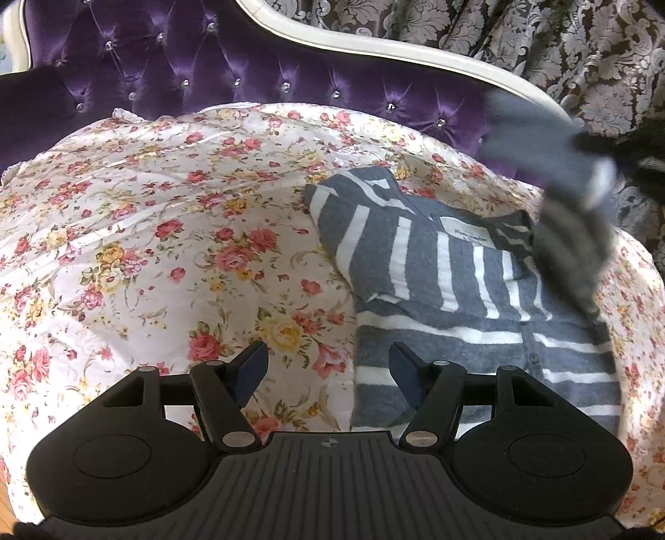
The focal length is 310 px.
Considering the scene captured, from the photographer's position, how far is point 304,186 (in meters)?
0.285

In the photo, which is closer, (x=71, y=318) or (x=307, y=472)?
(x=307, y=472)

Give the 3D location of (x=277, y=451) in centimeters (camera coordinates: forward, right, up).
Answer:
(5.7, -1.1, -3.7)

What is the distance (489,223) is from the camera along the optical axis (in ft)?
1.154

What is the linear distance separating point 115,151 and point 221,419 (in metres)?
0.428

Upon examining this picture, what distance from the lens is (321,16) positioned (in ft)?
1.424

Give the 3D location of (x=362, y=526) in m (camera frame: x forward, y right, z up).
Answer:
(0.038, 0.006, -0.041)

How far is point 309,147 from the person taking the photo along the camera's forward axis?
1.252ft

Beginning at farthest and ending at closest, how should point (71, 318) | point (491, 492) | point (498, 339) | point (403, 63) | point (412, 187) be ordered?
point (403, 63) → point (412, 187) → point (498, 339) → point (71, 318) → point (491, 492)

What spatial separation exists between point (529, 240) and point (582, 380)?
0.204 meters

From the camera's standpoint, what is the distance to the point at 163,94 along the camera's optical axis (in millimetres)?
439

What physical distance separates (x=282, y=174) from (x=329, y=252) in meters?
0.136

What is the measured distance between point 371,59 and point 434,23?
0.482ft

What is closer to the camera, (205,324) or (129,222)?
(205,324)

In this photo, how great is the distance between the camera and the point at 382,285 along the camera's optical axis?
0.217 metres

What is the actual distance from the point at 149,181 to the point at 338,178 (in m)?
0.210

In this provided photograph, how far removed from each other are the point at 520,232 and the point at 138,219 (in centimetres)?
45.0

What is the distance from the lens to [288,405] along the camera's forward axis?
177mm

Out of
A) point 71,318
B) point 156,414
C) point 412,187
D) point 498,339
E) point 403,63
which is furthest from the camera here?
point 403,63

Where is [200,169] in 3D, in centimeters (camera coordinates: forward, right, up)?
(32.1, -14.9, 12.4)

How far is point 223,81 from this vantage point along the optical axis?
454 millimetres

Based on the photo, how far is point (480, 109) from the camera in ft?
1.478

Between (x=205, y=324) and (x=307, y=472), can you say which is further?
(x=205, y=324)
